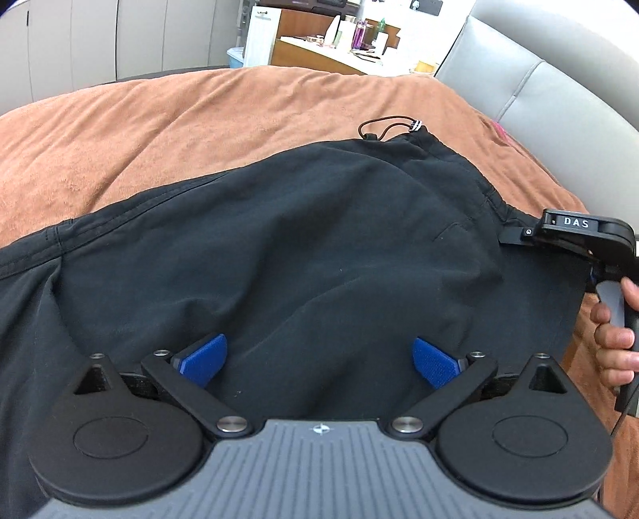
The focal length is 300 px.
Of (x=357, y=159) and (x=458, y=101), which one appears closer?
(x=357, y=159)

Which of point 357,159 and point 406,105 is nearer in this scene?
point 357,159

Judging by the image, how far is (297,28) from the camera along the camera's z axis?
1.01 m

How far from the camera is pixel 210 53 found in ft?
6.33

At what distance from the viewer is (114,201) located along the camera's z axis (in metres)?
0.18

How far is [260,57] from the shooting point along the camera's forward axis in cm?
116.3

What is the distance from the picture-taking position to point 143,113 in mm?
254

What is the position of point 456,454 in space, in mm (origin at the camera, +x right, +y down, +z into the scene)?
(29, 40, 50)

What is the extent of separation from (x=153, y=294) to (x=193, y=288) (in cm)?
2.3

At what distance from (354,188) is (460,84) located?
2.453ft

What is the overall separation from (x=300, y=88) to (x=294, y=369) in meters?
0.36

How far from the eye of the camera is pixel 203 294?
140 mm

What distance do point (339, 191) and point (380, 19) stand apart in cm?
134.8

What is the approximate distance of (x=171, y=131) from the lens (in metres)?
0.25

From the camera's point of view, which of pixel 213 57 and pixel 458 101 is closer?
pixel 458 101

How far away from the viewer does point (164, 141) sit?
9.33 inches

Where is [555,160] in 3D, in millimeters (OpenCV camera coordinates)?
(532, -244, 492)

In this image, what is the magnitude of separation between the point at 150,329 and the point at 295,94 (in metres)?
0.34

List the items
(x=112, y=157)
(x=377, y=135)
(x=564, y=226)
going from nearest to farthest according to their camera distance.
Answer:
(x=564, y=226), (x=112, y=157), (x=377, y=135)

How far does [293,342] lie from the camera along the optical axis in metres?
0.13

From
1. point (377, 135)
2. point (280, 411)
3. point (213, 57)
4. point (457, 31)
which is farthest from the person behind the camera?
point (213, 57)

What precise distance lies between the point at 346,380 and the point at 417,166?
184mm

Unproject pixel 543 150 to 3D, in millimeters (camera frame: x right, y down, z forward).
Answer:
(510, -270, 509)
